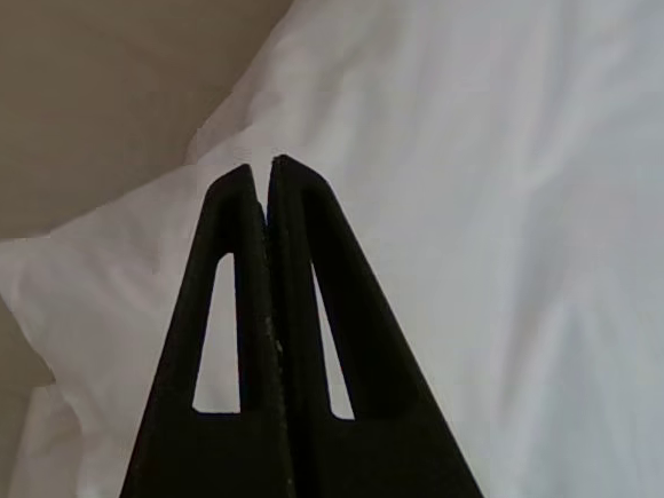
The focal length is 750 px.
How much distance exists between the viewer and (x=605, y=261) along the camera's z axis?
45.5 cm

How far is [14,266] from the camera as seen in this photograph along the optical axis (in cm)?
45.9

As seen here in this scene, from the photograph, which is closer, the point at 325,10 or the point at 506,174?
the point at 506,174

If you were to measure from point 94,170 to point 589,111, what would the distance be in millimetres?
744

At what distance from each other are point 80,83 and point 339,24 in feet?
2.310

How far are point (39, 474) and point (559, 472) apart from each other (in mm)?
324

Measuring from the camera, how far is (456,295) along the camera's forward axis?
41.8 cm

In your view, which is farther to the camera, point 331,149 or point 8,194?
point 8,194

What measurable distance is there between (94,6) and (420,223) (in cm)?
95.8

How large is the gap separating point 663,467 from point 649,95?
257 millimetres

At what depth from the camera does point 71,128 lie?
1.073 m

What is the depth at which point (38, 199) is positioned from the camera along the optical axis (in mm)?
1003

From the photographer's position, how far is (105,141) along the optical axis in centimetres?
108.6

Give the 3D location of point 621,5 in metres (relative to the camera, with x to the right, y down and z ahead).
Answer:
(0.212, -0.183, 0.592)

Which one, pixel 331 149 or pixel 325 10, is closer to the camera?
pixel 331 149

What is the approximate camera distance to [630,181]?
0.498 m

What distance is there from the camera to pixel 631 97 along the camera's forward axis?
0.542 m

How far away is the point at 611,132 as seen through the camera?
518 millimetres

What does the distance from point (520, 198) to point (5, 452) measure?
0.676 metres

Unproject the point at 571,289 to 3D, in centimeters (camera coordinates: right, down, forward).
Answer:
(12.9, 2.1, 43.9)

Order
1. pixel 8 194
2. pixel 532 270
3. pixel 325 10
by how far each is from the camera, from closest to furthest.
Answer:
1. pixel 532 270
2. pixel 325 10
3. pixel 8 194

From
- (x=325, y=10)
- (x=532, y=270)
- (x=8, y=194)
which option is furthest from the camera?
(x=8, y=194)

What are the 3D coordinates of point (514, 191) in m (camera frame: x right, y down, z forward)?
(0.105, -0.035, 0.463)
